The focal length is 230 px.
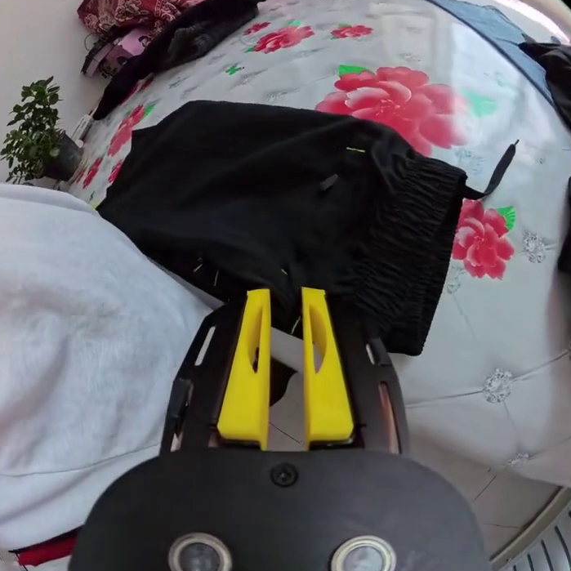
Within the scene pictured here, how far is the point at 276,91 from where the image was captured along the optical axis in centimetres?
35.4

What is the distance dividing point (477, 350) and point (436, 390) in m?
0.062

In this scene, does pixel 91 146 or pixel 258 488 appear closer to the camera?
pixel 258 488

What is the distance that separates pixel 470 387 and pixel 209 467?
26.9cm

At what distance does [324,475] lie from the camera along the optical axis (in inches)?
1.65

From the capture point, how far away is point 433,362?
0.681 ft

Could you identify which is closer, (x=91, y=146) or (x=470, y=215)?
(x=470, y=215)

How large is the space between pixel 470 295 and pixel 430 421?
0.148m

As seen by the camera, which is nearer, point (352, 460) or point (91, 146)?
point (352, 460)

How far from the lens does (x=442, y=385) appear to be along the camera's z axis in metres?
0.200

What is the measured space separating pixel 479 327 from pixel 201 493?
0.276 meters

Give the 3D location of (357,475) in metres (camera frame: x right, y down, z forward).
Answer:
(0.018, 0.044, 0.041)

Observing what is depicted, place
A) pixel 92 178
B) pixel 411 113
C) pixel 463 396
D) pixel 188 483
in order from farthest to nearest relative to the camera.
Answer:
pixel 92 178 > pixel 411 113 > pixel 463 396 > pixel 188 483

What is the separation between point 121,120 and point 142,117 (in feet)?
0.847

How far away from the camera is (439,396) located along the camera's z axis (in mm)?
200

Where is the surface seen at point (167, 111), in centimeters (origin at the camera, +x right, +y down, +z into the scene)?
(-33.6, -51.2, 50.5)

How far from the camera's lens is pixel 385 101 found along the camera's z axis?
27.0 cm

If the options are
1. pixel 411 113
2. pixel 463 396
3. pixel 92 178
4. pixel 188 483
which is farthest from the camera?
pixel 92 178

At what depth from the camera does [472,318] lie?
0.198 m

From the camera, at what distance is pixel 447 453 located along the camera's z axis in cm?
19.1

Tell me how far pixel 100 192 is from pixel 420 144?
0.870 meters

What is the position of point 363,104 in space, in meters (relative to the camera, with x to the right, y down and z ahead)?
(0.124, -0.281, 0.283)

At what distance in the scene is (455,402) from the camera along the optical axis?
0.627 ft
